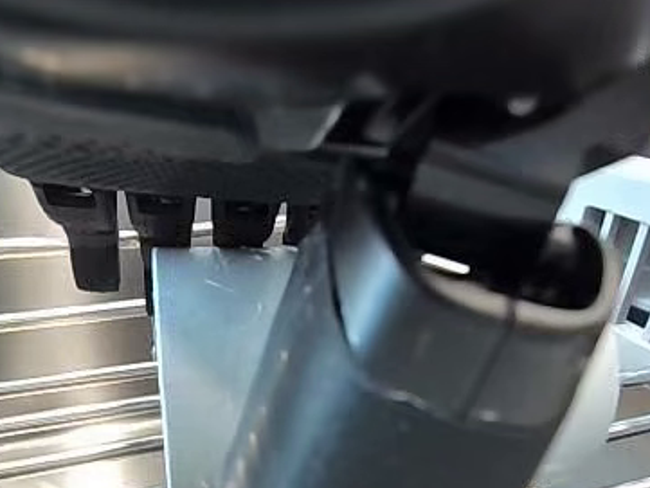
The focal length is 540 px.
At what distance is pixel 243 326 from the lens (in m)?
0.109

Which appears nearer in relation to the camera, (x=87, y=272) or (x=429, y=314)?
(x=429, y=314)

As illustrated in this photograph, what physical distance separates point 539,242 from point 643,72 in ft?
0.056

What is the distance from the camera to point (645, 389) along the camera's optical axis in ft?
0.761

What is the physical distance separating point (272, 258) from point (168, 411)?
0.144ft

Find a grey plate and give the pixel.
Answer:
(216, 362)

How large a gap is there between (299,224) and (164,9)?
0.242 ft

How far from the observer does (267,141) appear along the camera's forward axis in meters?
0.060

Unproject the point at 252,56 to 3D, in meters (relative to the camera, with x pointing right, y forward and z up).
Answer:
(-0.006, 0.050, 0.016)

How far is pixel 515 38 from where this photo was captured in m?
0.052

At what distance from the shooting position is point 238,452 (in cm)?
5.8

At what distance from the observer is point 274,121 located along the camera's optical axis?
57 millimetres

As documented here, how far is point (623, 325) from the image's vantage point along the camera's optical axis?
251 millimetres

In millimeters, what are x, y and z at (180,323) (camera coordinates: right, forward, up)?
(-29, 107, -16)

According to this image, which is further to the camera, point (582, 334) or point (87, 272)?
point (87, 272)

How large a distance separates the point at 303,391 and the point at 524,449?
2.1 centimetres

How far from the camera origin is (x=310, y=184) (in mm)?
81
